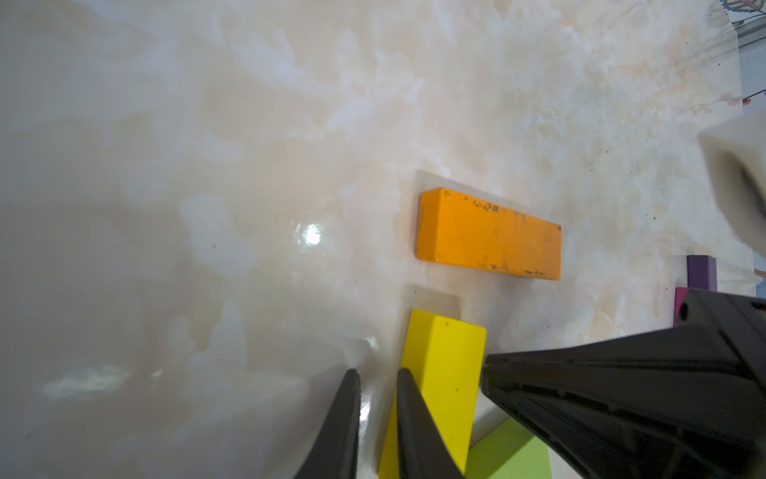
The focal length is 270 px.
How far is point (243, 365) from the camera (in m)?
0.081
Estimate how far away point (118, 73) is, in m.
0.071
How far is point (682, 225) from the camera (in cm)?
28.4
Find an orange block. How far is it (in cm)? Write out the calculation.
Pixel: (489, 234)
Endpoints: (485, 269), (495, 204)
Size in pixels = √((495 − 485)² + (269 − 204)²) = 66 px
Actual size ≈ 2.8 cm
Distance = focal length × actual size / size in pixels = 270 × 2.8 / 66 = 11.5 cm
